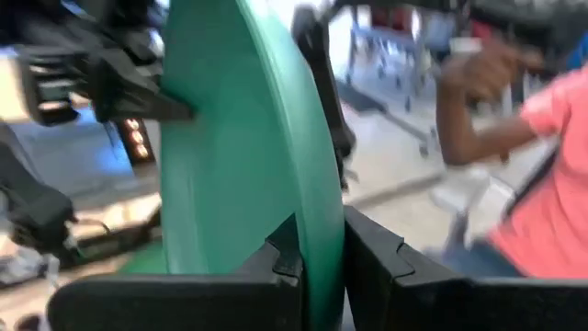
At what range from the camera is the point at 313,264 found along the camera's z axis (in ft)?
0.238

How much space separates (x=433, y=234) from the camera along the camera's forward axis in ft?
5.722

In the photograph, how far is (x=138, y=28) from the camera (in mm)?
288

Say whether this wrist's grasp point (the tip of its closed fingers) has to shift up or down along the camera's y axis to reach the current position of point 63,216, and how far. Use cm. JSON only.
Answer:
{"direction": "down", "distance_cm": 7.0}

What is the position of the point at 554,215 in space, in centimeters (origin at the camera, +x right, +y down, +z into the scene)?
(56.5, 10.4, 64.6)

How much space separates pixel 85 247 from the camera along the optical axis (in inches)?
25.48

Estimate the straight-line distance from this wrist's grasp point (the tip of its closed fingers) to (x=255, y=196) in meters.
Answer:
0.059

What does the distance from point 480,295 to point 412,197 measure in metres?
2.172

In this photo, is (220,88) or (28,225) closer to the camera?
(220,88)

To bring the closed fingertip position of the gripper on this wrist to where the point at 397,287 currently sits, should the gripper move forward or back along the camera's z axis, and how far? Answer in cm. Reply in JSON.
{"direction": "back", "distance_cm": 5.3}

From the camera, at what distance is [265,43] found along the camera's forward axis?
0.080m

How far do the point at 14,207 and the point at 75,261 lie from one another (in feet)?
0.554

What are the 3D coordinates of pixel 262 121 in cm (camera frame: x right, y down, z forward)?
(-1.7, -2.3, 14.6)

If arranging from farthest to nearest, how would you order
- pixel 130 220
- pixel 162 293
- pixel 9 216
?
pixel 130 220
pixel 9 216
pixel 162 293

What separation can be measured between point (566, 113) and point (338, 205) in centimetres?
77.3

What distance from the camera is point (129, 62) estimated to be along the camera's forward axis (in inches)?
10.23

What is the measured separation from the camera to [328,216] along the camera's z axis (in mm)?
79

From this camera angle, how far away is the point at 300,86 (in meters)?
0.084

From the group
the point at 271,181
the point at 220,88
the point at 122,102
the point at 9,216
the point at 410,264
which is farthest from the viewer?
the point at 9,216

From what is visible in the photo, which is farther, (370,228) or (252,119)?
(252,119)

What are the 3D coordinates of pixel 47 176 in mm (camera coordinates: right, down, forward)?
(-1967, 62, 2317)

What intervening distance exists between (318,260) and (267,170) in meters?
0.080

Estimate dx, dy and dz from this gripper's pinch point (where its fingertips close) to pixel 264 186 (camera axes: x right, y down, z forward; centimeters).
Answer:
(-2.7, -1.0, 4.1)

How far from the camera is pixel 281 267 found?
63mm

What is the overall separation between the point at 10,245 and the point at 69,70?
689 millimetres

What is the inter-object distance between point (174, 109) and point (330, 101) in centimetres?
42.4

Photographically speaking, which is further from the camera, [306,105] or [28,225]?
[28,225]
